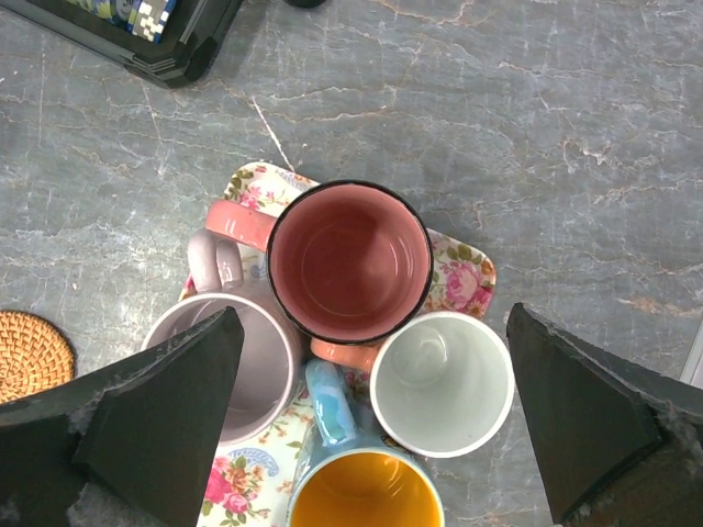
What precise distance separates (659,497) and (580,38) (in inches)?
15.81

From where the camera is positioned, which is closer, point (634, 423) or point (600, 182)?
point (634, 423)

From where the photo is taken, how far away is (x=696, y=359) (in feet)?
1.219

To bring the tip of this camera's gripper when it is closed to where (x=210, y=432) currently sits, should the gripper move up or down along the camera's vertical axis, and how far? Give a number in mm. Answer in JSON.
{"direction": "down", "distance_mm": 26}

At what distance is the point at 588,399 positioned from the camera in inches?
3.57

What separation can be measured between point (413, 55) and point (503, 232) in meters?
0.158

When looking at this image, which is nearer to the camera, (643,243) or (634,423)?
(634,423)

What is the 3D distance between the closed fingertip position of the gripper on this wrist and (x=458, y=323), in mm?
147

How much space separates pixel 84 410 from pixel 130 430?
0.041 ft

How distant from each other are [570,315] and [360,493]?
0.212 m

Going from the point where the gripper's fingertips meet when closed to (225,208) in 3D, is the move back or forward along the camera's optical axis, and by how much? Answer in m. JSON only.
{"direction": "forward", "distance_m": 0.109}

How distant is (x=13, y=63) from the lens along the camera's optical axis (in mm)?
375

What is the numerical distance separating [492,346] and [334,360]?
9.3 cm

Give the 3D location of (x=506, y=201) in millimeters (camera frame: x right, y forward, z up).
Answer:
(124, 371, 49)

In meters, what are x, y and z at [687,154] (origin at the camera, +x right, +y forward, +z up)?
(0.276, 0.372, 0.090)

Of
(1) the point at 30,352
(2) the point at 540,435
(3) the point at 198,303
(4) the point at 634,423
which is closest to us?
(4) the point at 634,423

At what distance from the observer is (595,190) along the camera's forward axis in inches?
14.62

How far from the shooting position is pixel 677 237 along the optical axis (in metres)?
0.370

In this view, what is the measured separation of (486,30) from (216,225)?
27.1cm

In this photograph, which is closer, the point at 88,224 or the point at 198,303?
the point at 198,303

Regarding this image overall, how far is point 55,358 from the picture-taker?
1.196ft

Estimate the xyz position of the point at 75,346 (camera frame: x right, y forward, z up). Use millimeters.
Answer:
(-208, 370, -63)

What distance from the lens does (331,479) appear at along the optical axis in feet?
1.112

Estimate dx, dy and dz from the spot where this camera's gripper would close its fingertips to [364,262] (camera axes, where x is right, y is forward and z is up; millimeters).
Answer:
(3, 212, 18)

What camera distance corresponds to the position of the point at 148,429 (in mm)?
92

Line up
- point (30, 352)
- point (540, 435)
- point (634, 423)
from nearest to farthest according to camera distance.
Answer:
1. point (634, 423)
2. point (540, 435)
3. point (30, 352)

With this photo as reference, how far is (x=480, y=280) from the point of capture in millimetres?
363
